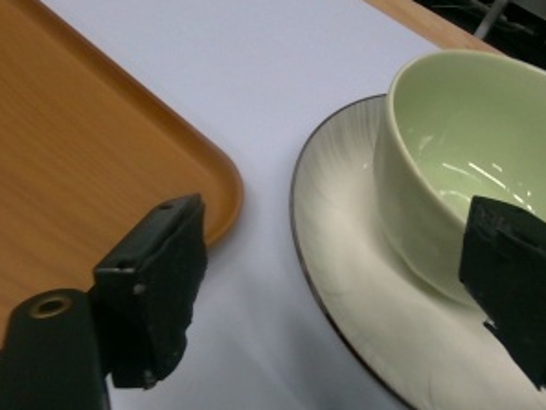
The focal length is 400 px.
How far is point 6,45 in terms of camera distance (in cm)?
23.3

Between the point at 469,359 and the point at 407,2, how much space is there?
370mm

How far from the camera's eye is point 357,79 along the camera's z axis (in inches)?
11.01

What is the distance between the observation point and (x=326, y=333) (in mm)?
168

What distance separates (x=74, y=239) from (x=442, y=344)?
161 mm

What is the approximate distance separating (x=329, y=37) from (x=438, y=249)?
0.724 feet

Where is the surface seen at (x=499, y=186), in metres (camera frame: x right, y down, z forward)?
(0.123, -0.010, 0.210)

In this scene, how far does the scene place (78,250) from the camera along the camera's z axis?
0.549ft

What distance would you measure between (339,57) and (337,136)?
0.115 meters

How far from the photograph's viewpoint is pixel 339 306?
0.163 m

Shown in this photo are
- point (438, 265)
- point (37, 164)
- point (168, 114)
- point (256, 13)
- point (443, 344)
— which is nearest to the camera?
point (438, 265)

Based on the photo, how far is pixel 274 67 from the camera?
0.271 m

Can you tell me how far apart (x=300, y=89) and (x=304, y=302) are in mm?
147

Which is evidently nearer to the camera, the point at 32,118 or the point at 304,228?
the point at 304,228

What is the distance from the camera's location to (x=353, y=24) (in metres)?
0.325

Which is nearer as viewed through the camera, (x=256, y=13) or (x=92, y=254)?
(x=92, y=254)

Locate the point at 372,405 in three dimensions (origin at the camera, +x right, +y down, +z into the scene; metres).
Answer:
(0.039, 0.078, 0.154)

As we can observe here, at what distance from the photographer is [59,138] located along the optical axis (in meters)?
0.200

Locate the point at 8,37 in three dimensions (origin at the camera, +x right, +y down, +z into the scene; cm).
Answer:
(-15.2, -9.6, 23.6)

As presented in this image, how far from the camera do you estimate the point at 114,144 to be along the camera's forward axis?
203 mm

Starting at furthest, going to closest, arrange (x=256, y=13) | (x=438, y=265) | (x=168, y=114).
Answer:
(x=256, y=13)
(x=168, y=114)
(x=438, y=265)

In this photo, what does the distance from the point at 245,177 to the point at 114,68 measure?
0.315 feet
